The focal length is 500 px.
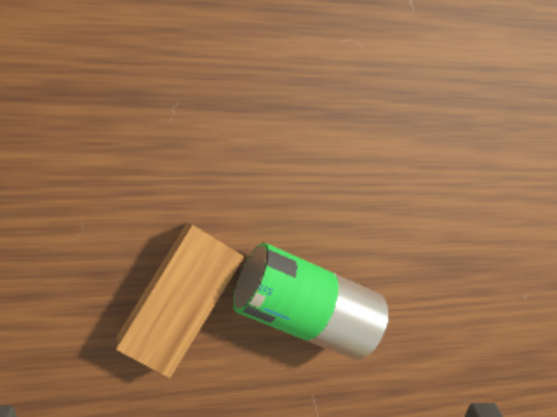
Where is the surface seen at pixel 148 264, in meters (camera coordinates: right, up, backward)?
(-0.059, -0.026, -0.222)

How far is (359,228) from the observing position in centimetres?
25.4

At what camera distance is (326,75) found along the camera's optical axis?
245 millimetres

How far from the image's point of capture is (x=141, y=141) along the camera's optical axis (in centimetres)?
21.9

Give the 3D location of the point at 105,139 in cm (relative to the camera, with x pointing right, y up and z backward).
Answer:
(-7.6, 3.0, -21.4)

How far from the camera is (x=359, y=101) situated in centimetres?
25.1

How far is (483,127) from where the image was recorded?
27.3 cm

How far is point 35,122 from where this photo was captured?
0.673ft

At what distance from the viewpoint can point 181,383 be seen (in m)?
0.23

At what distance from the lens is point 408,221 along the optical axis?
0.26 meters
